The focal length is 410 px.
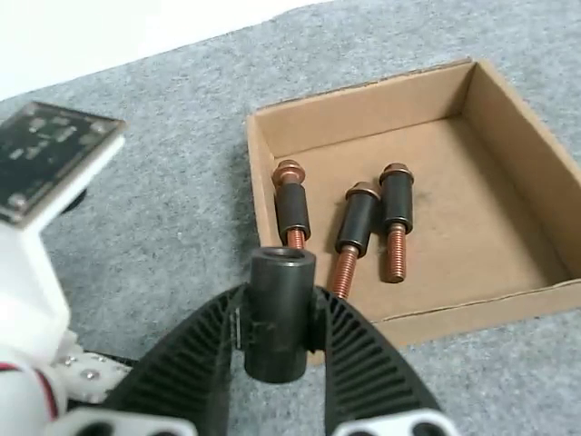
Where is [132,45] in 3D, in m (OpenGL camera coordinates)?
(-0.163, 0.166, -0.396)

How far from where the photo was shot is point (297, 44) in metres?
0.381

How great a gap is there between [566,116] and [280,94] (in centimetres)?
20.6

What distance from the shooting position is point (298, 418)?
179 mm

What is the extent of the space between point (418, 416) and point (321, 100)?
21.5 centimetres

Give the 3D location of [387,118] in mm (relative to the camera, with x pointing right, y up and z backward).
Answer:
(58, 67, -276)

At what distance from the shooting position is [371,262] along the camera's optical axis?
22.1 cm

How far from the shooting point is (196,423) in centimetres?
7.6

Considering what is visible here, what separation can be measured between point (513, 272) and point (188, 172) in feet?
0.702

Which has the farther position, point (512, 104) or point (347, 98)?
point (347, 98)

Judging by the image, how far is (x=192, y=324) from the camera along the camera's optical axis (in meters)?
0.102

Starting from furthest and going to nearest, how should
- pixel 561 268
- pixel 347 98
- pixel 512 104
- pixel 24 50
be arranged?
pixel 24 50, pixel 347 98, pixel 512 104, pixel 561 268

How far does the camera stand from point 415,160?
26.5 centimetres

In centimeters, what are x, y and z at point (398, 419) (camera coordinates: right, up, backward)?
(1.8, -3.6, -7.4)

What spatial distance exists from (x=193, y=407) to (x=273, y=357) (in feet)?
0.135

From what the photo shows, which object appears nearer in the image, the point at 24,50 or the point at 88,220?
the point at 88,220

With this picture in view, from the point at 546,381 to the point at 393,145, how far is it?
16.2cm

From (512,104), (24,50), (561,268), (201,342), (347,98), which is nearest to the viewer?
(201,342)

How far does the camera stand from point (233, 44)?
39.7 cm

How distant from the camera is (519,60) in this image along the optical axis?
1.042 feet

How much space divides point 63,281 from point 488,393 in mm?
235

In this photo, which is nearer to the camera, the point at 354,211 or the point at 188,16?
the point at 354,211

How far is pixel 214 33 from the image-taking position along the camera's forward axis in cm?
41.0
